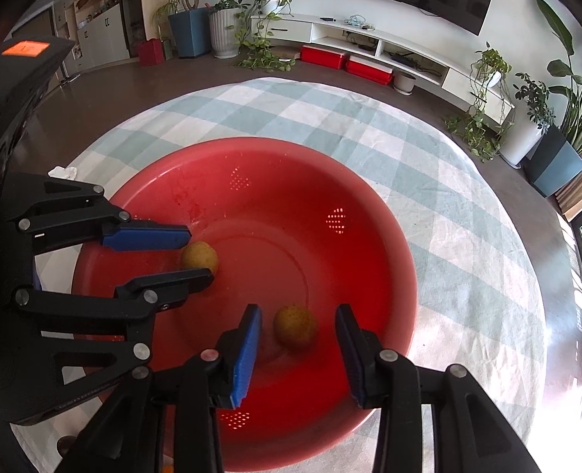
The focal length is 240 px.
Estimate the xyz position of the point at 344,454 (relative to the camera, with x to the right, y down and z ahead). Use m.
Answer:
(0.034, 0.140, 0.104)

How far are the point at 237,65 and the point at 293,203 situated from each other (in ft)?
6.487

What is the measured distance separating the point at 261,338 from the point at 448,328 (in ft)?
0.483

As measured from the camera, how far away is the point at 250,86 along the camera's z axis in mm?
326

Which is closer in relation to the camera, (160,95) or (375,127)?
(375,127)

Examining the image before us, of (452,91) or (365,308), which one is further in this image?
(452,91)

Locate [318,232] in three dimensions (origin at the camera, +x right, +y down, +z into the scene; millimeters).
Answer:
(20, -3, 173)

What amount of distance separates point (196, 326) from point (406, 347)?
5.07 inches

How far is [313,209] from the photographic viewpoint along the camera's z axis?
0.560 feet

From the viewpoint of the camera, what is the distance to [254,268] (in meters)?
0.171

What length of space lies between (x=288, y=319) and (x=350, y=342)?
0.053 metres

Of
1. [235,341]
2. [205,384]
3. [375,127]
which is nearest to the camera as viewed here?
[205,384]

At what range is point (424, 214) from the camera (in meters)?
0.213

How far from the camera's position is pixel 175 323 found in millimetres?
144

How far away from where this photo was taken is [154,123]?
0.868ft

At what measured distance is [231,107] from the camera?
0.288 metres

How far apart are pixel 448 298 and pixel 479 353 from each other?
0.203 ft

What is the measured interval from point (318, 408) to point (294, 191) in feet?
0.453

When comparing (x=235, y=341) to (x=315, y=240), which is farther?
(x=315, y=240)

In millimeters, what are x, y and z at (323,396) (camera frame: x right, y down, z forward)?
(15, 76, 96)

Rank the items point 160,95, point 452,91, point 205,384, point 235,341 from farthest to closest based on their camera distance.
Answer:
point 160,95 > point 452,91 > point 235,341 > point 205,384

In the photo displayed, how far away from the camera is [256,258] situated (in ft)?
0.574

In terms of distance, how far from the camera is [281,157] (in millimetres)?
162
